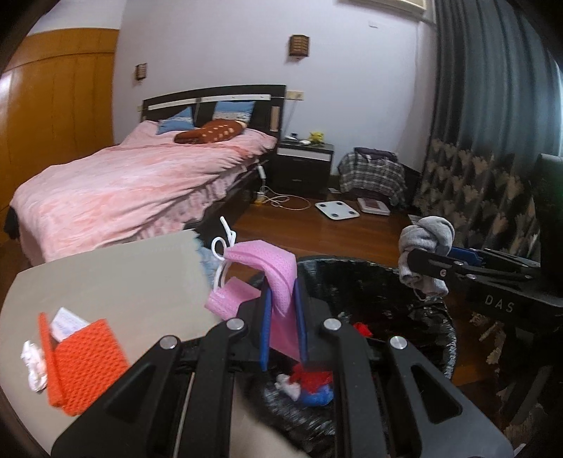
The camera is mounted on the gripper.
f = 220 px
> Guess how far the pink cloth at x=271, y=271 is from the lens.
The depth is 11.2 cm.
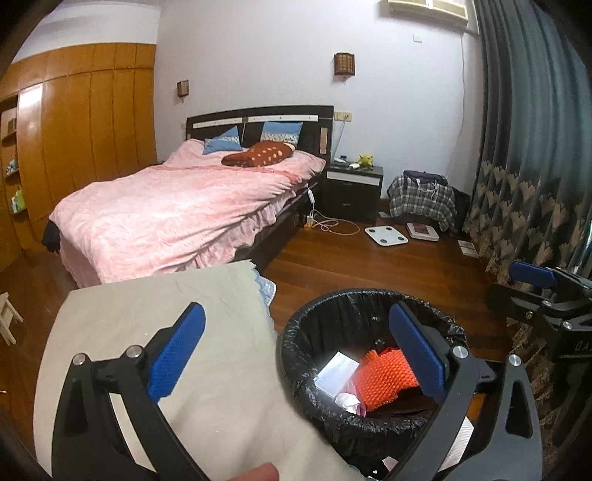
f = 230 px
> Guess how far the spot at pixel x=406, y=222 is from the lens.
The depth is 193.6 cm.
